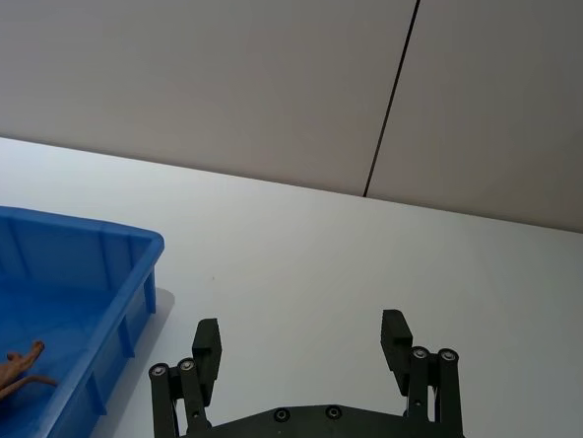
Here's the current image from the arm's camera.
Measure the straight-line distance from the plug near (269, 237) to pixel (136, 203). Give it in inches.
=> This image doesn't seem to have a plug in it.
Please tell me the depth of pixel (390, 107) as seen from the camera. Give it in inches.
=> 19.3in
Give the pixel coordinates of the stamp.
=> I can't see the stamp here.
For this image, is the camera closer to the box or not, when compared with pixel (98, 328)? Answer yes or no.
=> No
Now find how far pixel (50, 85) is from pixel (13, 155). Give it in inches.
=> 4.1in
